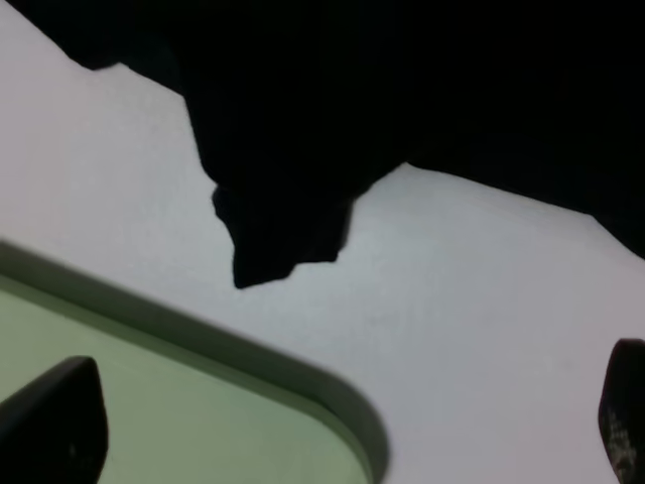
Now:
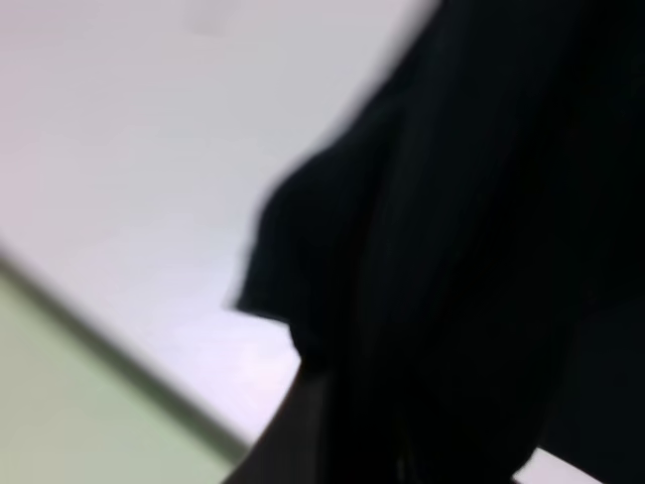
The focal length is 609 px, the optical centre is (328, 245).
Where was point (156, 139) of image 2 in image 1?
out of view
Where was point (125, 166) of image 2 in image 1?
out of view
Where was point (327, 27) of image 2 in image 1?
out of view
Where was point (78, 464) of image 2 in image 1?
out of view
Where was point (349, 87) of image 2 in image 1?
out of view
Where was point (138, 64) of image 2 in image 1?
out of view
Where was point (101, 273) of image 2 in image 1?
out of view
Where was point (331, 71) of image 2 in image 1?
out of view
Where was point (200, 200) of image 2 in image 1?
out of view
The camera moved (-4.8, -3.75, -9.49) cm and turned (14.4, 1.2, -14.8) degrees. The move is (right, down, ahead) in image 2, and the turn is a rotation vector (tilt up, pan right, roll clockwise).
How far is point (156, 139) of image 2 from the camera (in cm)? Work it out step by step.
In image 1: out of view, so can't triangulate
Depth ≈ 30.0 cm
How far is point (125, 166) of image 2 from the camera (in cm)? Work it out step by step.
In image 1: out of view, so can't triangulate
Depth ≈ 30.5 cm
